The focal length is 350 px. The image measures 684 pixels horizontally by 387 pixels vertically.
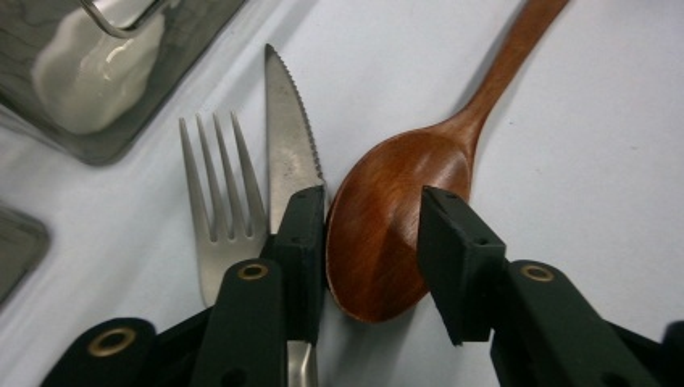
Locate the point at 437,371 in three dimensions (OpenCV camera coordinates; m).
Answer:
(0.028, 0.052, 0.102)

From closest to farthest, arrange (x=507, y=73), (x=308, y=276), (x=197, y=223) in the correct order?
(x=308, y=276)
(x=197, y=223)
(x=507, y=73)

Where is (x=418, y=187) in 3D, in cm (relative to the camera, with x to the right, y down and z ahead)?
(2.2, -0.2, 10.2)

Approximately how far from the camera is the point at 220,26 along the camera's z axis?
154 mm

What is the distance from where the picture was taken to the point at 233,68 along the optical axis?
149mm

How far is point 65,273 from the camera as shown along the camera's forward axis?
11.5cm

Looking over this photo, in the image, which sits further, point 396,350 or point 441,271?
point 396,350

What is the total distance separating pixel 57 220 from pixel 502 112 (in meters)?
0.170

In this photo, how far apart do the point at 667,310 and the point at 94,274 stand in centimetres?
18.3

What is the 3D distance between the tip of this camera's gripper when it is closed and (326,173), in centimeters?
2.6

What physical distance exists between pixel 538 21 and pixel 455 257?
5.39 inches

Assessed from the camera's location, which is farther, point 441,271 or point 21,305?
point 21,305

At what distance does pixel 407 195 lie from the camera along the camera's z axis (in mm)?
101

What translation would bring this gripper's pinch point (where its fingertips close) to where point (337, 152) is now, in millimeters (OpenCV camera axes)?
(-11, -23, 19)

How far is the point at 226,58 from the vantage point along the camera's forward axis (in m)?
0.151

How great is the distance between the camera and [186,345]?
0.198 ft

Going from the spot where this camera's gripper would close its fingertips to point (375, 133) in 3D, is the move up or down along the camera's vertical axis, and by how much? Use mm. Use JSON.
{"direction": "up", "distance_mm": 31}

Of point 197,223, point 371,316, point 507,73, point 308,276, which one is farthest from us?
point 507,73

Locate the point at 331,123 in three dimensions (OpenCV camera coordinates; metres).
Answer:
(-0.004, -0.028, 0.138)

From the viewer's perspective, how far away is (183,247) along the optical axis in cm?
11.8

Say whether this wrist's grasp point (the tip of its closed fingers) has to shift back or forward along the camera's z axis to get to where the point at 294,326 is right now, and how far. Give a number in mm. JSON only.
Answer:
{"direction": "back", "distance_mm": 41}

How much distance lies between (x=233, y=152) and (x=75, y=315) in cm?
7.3

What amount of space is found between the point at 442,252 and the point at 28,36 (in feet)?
0.379

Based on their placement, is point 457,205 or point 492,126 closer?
point 457,205

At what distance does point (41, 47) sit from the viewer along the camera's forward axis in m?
0.092

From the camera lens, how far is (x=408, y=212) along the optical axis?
0.100 metres

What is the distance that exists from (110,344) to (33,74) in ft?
0.274
